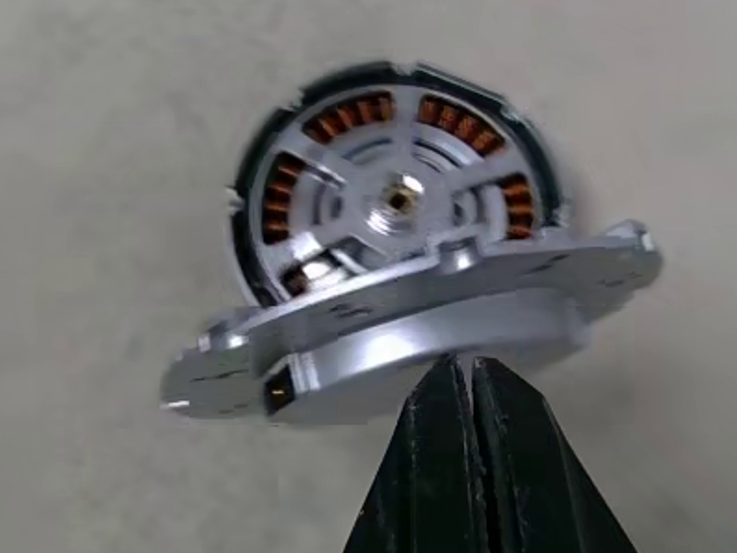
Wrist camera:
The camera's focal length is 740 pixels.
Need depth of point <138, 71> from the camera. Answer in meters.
0.240 m or so.

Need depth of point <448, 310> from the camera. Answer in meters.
0.112 m or so.

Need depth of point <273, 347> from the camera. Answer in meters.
0.115 m or so.

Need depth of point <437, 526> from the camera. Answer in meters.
0.067 m or so.

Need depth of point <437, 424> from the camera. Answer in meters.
0.081 m or so.

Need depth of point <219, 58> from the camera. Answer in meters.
0.238 m or so.

